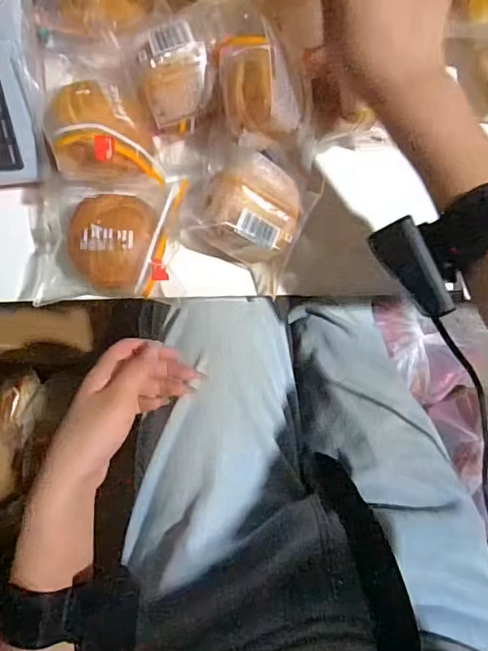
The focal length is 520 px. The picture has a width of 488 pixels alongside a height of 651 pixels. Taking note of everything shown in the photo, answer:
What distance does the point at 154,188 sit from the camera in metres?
0.44

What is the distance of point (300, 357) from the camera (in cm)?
60.6

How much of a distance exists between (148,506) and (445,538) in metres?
0.25

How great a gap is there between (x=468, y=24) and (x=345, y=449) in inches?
15.54

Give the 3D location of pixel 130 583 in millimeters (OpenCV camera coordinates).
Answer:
(-98, 221, 447)

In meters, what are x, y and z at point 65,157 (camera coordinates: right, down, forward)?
(-0.134, -0.127, 0.393)

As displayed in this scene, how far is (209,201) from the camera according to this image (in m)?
0.41

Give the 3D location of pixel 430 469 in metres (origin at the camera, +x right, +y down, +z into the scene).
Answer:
(0.177, 0.137, 0.496)

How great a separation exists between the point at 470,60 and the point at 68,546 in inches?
19.66

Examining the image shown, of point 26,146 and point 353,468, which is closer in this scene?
point 26,146

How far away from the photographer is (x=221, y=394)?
1.451ft

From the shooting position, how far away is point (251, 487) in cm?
43.4

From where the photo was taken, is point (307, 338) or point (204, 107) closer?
point (204, 107)

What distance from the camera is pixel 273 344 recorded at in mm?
475

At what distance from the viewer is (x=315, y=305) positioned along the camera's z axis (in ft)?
2.10

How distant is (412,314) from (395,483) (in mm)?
354

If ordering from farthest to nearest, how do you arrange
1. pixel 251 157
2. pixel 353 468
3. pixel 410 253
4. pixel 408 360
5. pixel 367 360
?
pixel 408 360 → pixel 367 360 → pixel 353 468 → pixel 251 157 → pixel 410 253

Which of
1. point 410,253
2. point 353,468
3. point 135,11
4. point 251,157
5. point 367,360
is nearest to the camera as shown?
point 410,253

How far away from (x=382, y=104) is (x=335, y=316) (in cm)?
31.8

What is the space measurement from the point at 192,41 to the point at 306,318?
33.2cm

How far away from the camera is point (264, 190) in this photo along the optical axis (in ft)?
1.33

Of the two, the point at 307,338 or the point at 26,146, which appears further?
the point at 307,338

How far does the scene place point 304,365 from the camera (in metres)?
0.60
